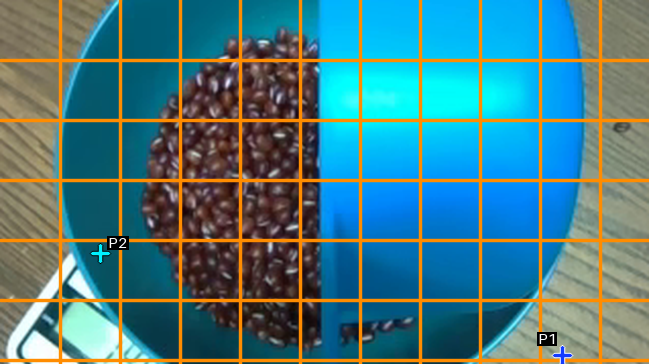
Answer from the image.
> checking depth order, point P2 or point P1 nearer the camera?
Point P2.
